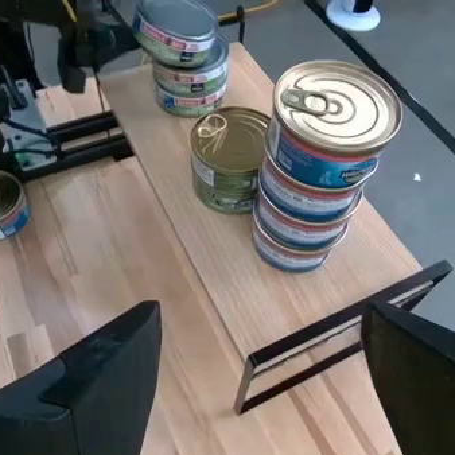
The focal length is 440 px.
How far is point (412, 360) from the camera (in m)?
0.082
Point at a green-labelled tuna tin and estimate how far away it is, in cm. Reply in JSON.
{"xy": [174, 26], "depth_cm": 43.4}
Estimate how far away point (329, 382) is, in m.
0.502
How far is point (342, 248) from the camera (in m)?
0.426
